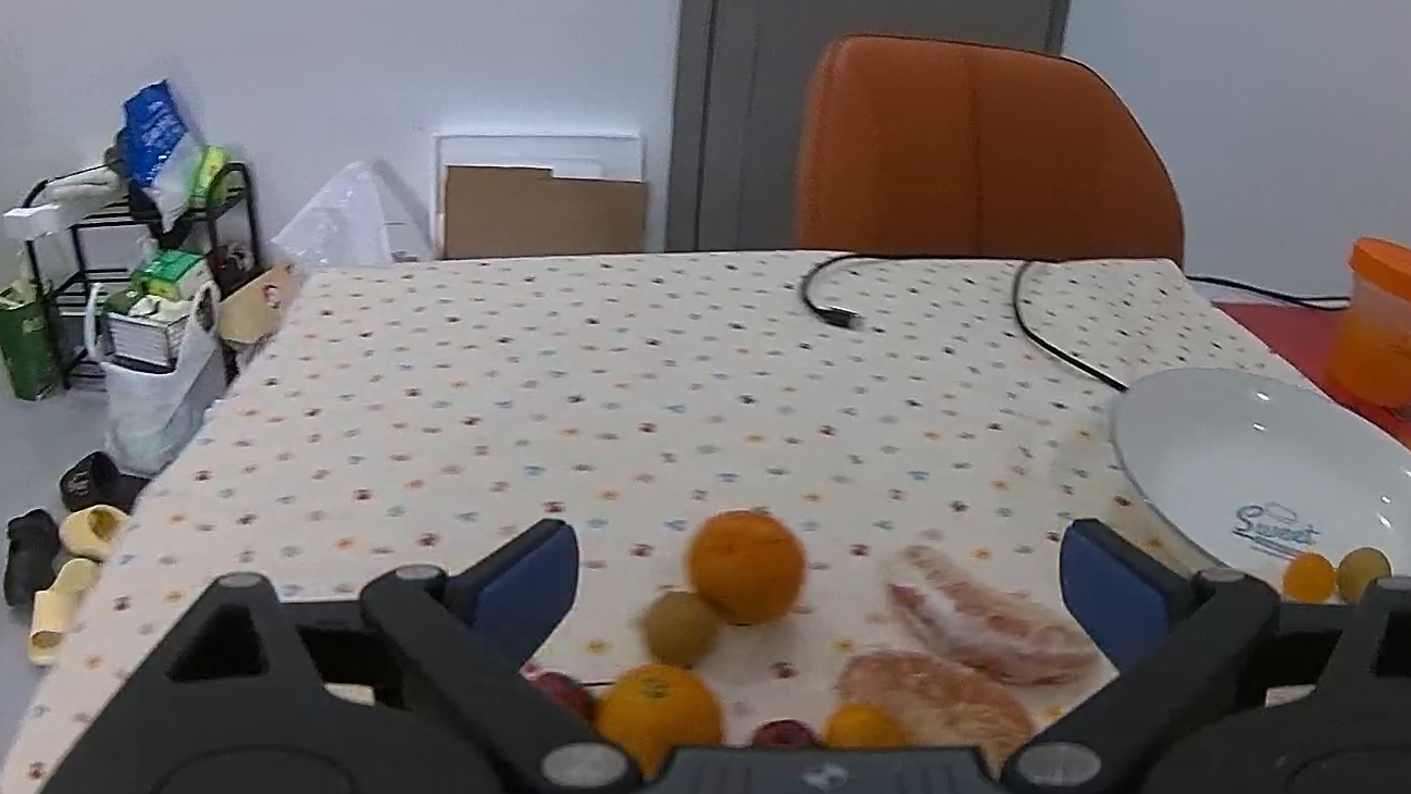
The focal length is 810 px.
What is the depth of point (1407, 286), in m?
0.459
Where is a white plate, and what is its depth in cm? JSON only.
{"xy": [1263, 472], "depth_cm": 38.9}
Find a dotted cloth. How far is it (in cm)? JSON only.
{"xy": [424, 408], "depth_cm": 36.8}
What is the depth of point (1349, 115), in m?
0.976
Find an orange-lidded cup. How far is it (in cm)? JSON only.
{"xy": [1402, 295], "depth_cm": 46.2}
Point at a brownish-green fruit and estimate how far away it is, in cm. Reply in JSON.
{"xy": [683, 624], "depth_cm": 25.1}
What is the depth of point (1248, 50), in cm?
117.7
